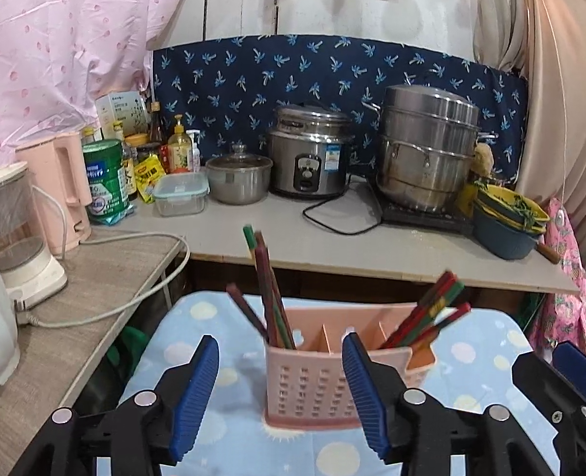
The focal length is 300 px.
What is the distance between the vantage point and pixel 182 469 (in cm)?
24.1

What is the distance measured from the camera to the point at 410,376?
274 millimetres

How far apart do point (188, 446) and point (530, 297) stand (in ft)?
3.422

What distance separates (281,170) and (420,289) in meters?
0.491

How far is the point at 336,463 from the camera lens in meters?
0.264

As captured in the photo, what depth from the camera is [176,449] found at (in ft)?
0.185

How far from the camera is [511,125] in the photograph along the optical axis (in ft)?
2.737

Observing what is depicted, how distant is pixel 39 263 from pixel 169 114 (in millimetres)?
852

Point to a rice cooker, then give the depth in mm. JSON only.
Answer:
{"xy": [310, 160], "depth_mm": 796}

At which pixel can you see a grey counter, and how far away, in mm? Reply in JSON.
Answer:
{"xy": [327, 248], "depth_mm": 636}

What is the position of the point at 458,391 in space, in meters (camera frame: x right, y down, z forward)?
(0.248, 0.219, 0.347)

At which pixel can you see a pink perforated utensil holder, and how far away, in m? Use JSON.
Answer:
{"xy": [312, 384], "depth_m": 0.266}

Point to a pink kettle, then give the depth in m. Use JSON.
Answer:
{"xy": [57, 189], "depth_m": 0.450}

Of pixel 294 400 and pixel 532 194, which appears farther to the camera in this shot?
pixel 532 194

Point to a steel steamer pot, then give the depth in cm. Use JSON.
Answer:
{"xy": [424, 150], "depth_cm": 65.9}

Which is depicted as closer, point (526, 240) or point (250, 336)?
point (250, 336)

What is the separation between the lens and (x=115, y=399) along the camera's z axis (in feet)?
1.588

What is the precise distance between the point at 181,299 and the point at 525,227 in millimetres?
794

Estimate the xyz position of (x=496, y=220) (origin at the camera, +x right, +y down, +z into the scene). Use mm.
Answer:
(520, -54, 636)

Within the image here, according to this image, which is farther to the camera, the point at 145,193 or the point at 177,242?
the point at 145,193

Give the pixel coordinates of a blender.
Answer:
(15, 233)

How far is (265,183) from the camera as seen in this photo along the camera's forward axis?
82.9 centimetres

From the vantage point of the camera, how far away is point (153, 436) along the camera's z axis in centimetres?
5.7
